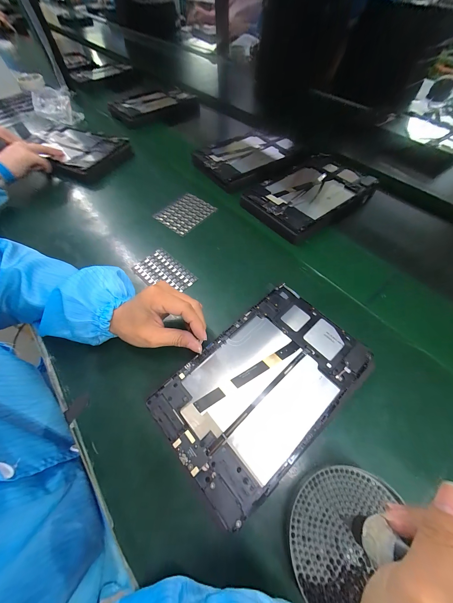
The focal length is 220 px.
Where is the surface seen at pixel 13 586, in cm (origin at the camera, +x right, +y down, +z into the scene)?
(-17.2, 23.0, 17.9)

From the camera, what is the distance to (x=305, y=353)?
0.894ft

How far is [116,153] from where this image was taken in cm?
53.8

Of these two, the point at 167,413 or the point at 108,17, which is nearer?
the point at 167,413

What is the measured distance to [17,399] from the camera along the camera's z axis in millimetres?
236

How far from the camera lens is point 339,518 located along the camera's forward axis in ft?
0.67

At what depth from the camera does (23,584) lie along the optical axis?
0.18 metres

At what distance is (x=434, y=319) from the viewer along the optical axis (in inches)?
12.39

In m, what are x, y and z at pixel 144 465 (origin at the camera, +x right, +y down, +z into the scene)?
(-0.088, 0.175, 0.236)

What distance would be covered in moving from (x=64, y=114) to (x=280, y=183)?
679 mm

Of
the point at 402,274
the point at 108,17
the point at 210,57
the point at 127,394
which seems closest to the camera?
the point at 127,394

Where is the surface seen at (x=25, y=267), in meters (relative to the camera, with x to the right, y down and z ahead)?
(-0.247, -0.042, 0.272)

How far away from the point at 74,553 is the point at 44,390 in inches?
6.59

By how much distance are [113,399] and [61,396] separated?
65 mm

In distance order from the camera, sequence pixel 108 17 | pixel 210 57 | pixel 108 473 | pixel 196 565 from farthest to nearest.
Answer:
1. pixel 108 17
2. pixel 210 57
3. pixel 108 473
4. pixel 196 565

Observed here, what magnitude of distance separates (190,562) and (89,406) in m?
0.18

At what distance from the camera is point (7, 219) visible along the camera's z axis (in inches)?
19.68

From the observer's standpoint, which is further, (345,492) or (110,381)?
(110,381)

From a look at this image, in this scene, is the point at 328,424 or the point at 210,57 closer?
the point at 328,424

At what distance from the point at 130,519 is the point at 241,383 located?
0.17 m

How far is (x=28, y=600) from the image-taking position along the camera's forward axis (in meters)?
0.18

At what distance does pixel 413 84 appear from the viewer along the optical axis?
724 millimetres

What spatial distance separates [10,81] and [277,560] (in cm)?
133.6
